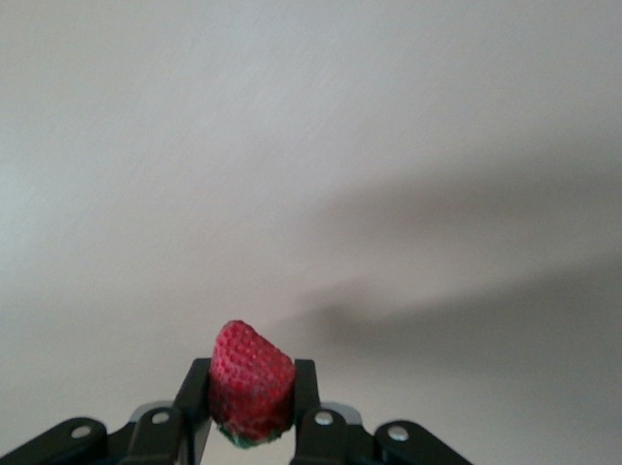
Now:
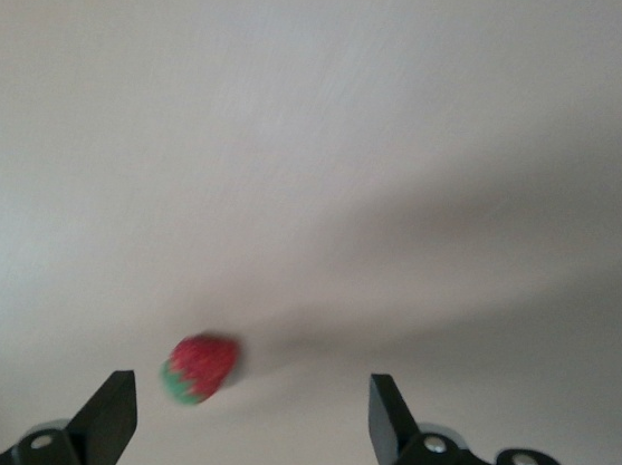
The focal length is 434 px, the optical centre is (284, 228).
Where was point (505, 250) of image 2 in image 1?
[388, 347]
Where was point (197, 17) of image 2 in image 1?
[144, 106]
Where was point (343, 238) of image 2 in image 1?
[257, 317]
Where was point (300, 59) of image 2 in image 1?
[232, 161]
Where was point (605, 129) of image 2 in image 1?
[474, 264]
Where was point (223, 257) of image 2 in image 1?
[153, 317]
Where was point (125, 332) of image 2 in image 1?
[60, 369]
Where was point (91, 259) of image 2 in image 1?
[32, 300]
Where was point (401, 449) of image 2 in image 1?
on the gripper
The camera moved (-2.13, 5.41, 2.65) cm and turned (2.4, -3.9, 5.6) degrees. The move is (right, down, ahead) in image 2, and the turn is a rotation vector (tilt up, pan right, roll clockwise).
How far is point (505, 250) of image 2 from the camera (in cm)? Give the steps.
Match in image 1: (388, 347)
Lens distortion: small
Corrected for the turn = (388, 347) rotated by (-2.4, 3.9, -5.6) degrees = (434, 357)
Parallax in y = 357 - 250 = 107 px
Pixels from centre = 357 - 228 = 129 px
Depth = (focal length * move down - pixels from centre * move ahead) / parallax = (434 * 5.41 - 129 * 2.65) / 107 = (2347.94 - 341.85) / 107 = 2006.09 / 107 = 18.7 cm
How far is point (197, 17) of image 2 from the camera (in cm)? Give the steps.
Match in image 1: (144, 106)
Lens distortion: small
Corrected for the turn = (144, 106) rotated by (-2.4, 3.9, -5.6) degrees = (167, 140)
Parallax in y = 140 - 17 = 123 px
Pixels from centre = 140 - 228 = -88 px
Depth = (focal length * move down - pixels from centre * move ahead) / parallax = (434 * 5.41 - (-88) * 2.65) / 123 = (2347.94 - (-233.2)) / 123 = 2581.14 / 123 = 21.0 cm
